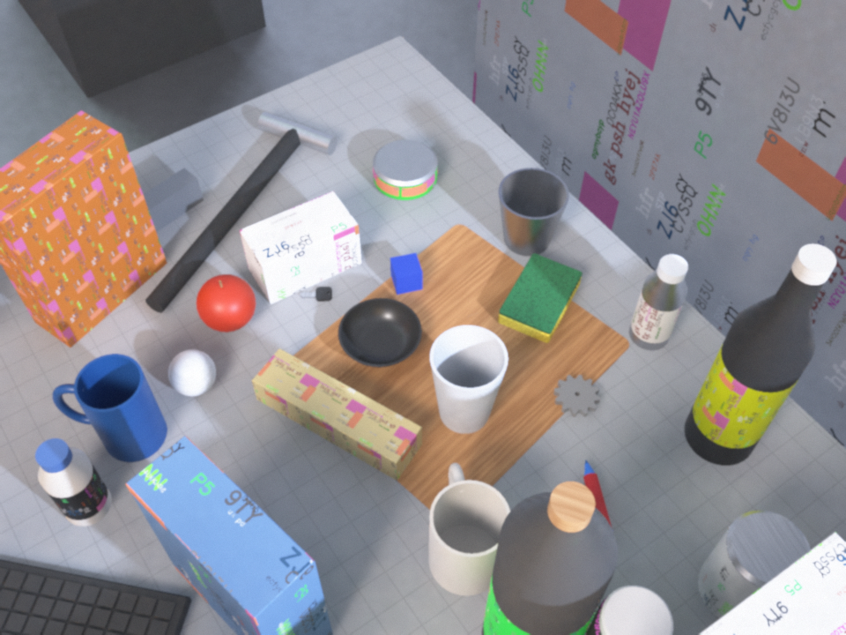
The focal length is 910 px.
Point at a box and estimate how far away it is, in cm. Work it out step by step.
Pixel: (76, 227)
Opposite edges: (9, 277), (138, 184)
Apparent size = sqrt((138 - 9)^2 + (277 - 184)^2) = 159 px
True size ≈ 17.0 cm
Distance = focal length * true size / apparent size = 910 * 17.0 / 159 = 97.3 cm
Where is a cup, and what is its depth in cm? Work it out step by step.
Pixel: (530, 201)
Opposite edges: (509, 249), (543, 169)
Apparent size = sqrt((543 - 509)^2 + (249 - 169)^2) = 87 px
True size ≈ 10.5 cm
Distance = focal length * true size / apparent size = 910 * 10.5 / 87 = 109.8 cm
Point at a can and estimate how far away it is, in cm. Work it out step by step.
Pixel: (404, 169)
Opposite edges: (373, 170), (436, 170)
Apparent size = 436 - 373 = 63 px
True size ≈ 8.2 cm
Distance = focal length * true size / apparent size = 910 * 8.2 / 63 = 118.4 cm
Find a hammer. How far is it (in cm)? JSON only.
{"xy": [240, 202], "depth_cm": 116.0}
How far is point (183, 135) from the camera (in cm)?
126.5
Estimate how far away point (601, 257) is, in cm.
114.0
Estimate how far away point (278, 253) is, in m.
1.046
